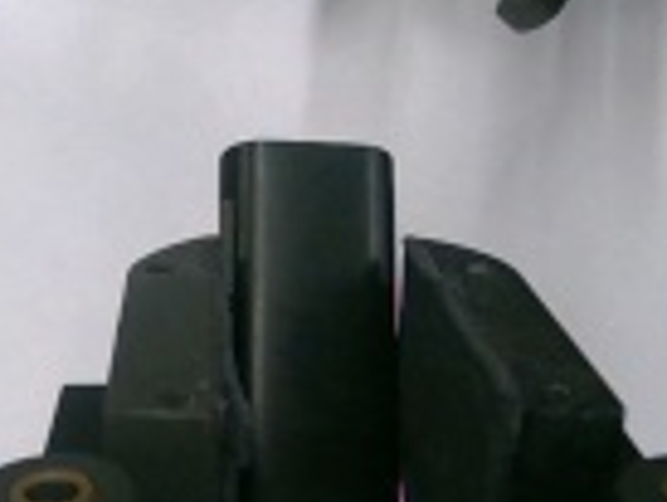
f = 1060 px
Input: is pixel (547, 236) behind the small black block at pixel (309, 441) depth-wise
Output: yes
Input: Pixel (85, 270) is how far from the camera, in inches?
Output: 12.7 in
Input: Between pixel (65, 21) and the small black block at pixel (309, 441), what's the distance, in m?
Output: 0.290 m
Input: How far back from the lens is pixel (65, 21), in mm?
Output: 354 mm
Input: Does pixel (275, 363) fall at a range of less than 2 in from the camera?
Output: no
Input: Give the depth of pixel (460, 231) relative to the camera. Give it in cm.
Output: 35.7 cm
